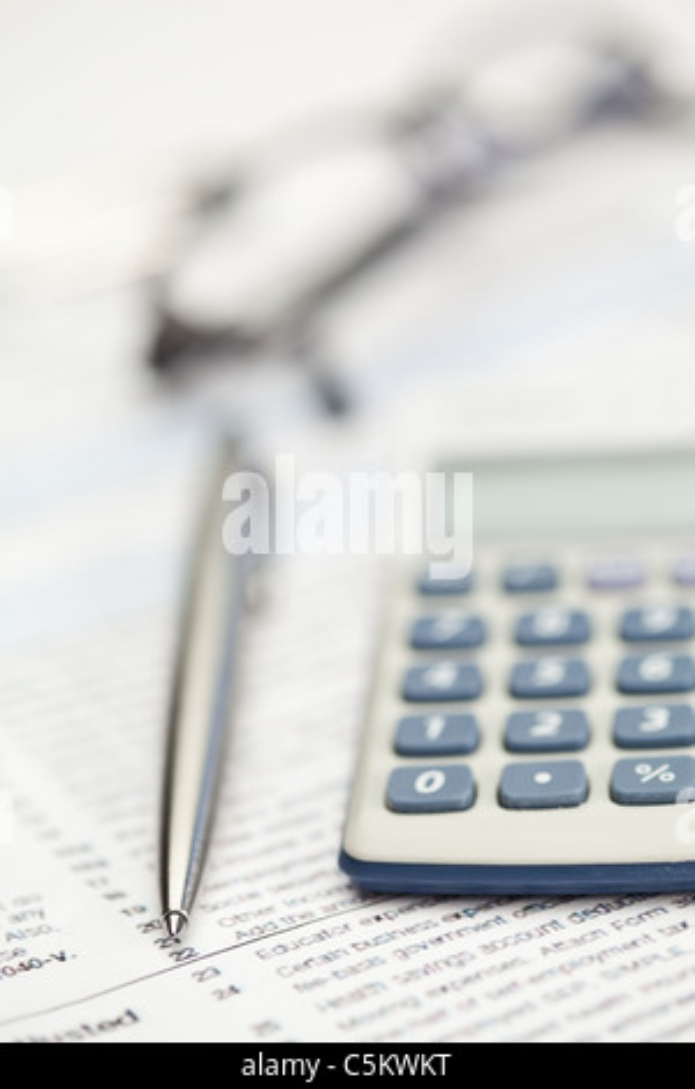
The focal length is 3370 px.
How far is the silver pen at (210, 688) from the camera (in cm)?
49.4
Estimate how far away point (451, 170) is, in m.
0.693
